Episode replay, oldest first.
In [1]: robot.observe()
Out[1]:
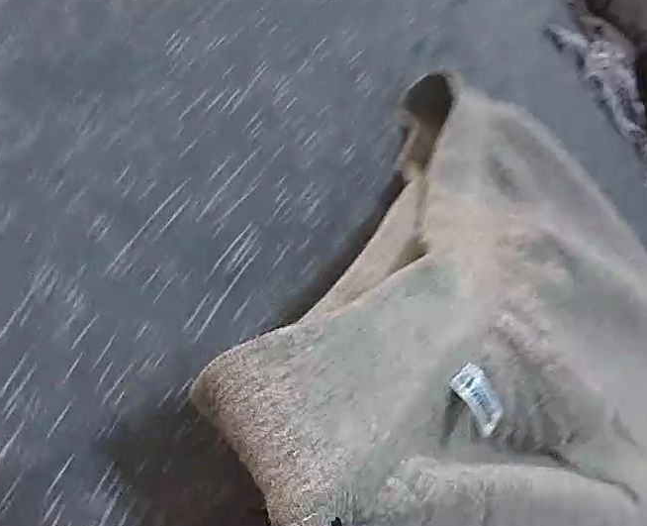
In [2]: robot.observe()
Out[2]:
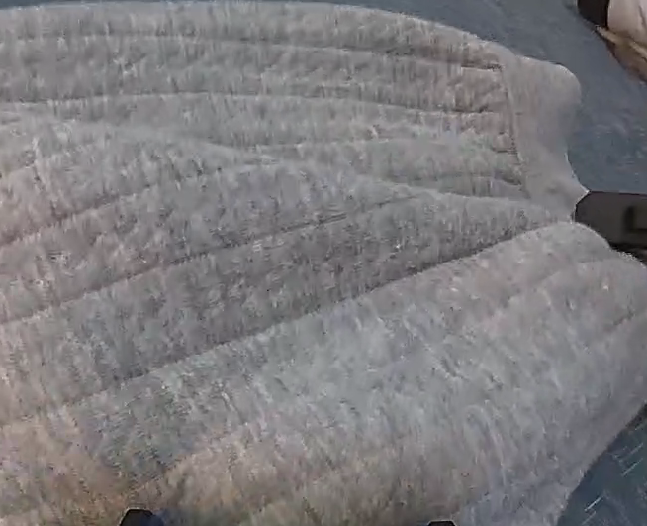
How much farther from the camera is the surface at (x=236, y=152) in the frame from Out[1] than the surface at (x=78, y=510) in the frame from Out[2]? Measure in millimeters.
133 mm

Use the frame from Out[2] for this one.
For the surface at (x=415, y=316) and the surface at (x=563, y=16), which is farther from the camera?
the surface at (x=563, y=16)

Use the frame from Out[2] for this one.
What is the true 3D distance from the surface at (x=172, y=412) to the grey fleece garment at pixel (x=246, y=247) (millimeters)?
42 mm

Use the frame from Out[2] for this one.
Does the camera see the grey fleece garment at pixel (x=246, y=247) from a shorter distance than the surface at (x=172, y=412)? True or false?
false

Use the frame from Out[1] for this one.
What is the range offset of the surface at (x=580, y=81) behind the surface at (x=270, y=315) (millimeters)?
405 mm

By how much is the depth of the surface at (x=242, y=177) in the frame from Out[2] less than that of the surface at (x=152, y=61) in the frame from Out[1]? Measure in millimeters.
82 mm

